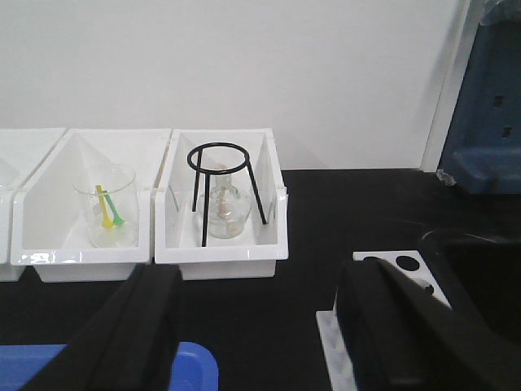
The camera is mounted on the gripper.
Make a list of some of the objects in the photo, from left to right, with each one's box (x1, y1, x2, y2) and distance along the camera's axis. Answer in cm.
1. white plastic bin: [0, 128, 65, 281], 63.4 cm
2. blue plastic tray: [0, 342, 218, 391], 38.8 cm
3. white plastic bin: [11, 129, 171, 282], 52.2 cm
4. clear plastic beaker: [73, 165, 138, 248], 50.3 cm
5. white plastic bin: [155, 129, 288, 279], 46.9 cm
6. clear glass flask: [198, 174, 251, 239], 55.2 cm
7. white block with holes: [316, 250, 450, 391], 41.5 cm
8. dark blue machine: [440, 21, 521, 194], 69.6 cm

